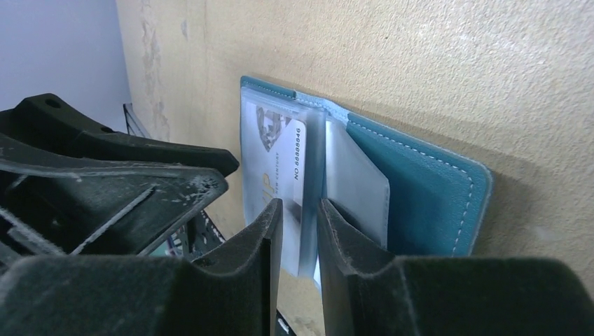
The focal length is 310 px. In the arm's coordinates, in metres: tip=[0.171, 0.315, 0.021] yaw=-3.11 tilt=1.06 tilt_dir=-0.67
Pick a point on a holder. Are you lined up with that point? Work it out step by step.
Holder: at (420, 182)
Spot straight below the gripper: (299, 204)
Error right in the image ≈ 0.057 m
Error up in the image ≈ 0.025 m
Image right, in the arm's axes = (cos(yaw), sin(yaw)) = (cos(-3.11), sin(-3.11)) = (-1.000, -0.032)
Image up, in the arm's axes = (-sin(yaw), cos(yaw)) = (0.032, -1.000)
Move = error right × image right + error up × image up = 0.057 × (-1.000, -0.032) + 0.025 × (0.032, -1.000) = (-0.056, -0.027) m
New position = tip + move = (0.171, 0.315) + (-0.056, -0.027) = (0.115, 0.288) m
Length of the move = √((-0.056)² + (-0.027)²) = 0.062 m
Lined up (within 0.02 m)? 0.062 ≥ 0.02, so no
